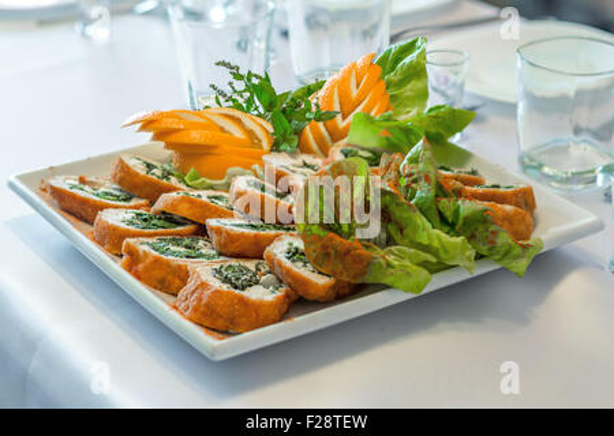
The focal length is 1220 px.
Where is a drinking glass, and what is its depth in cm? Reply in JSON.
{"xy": [446, 79], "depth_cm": 107.5}
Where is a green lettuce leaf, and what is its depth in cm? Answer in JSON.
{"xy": [407, 128], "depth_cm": 93.4}
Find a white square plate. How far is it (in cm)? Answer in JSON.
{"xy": [303, 311], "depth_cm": 79.8}
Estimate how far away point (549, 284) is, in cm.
85.8
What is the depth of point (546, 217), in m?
0.889
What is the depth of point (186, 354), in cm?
78.1
